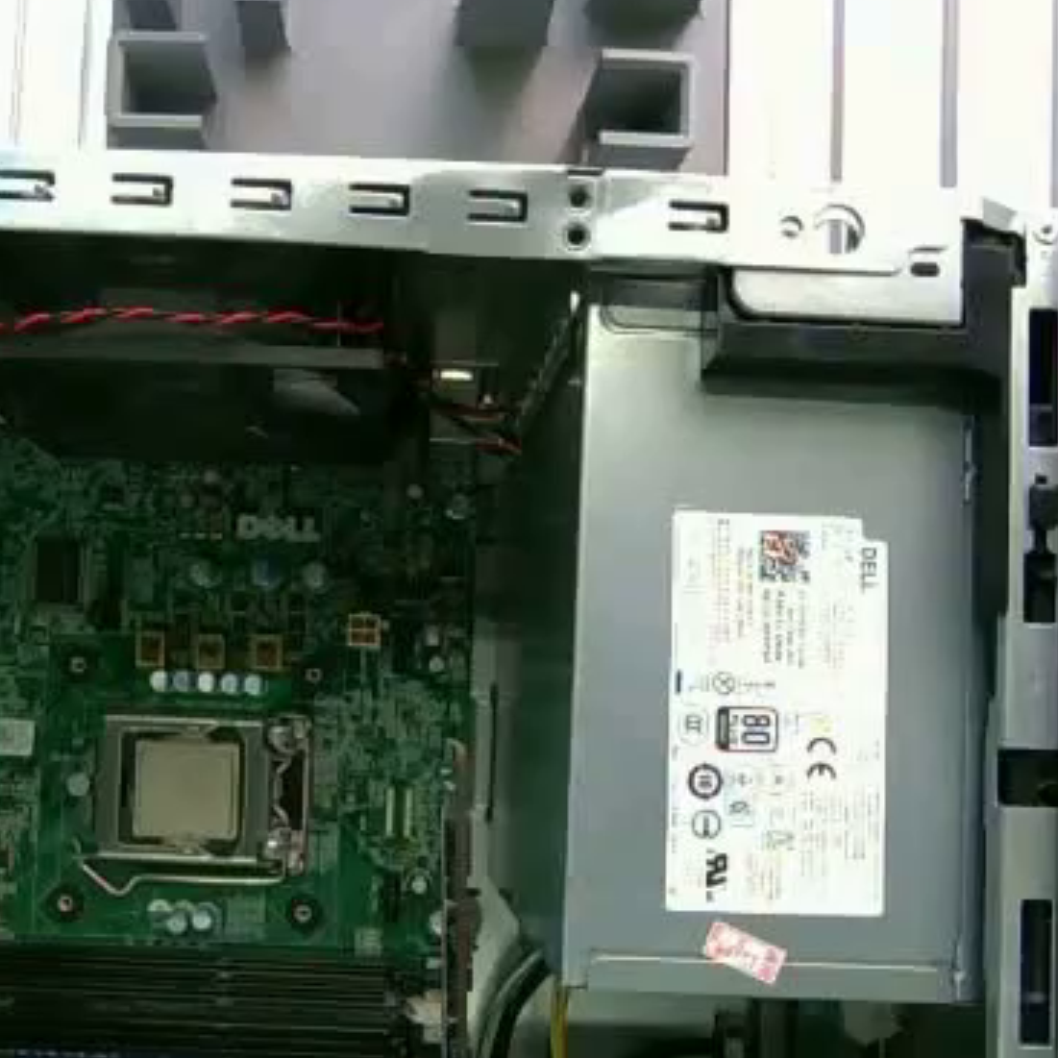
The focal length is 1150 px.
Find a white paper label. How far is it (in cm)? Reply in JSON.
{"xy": [776, 687], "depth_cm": 22.2}
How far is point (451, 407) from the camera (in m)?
0.31
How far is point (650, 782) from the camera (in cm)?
22.1
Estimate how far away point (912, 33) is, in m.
0.39
